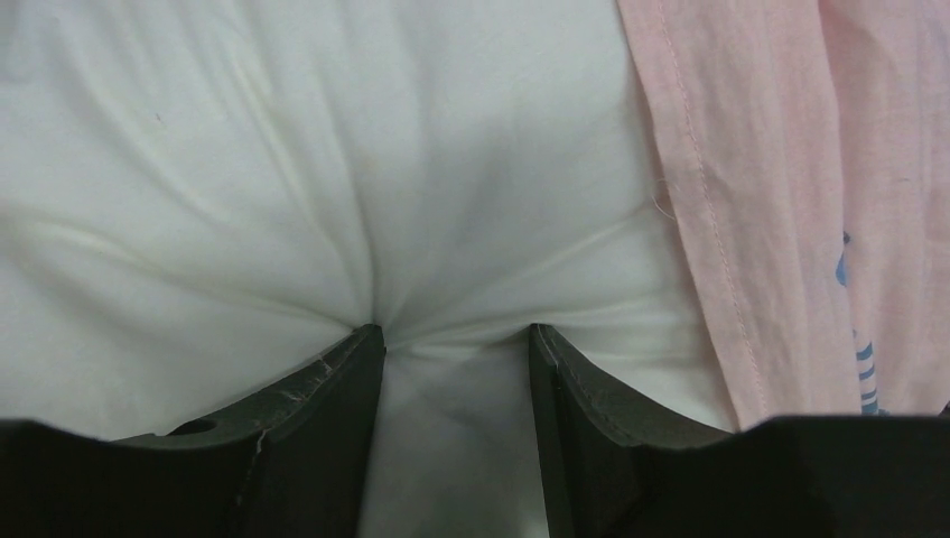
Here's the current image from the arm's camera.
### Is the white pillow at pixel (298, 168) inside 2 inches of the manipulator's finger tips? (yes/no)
No

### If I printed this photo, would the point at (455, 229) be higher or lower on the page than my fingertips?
Higher

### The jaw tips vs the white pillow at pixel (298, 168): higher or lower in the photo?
Lower

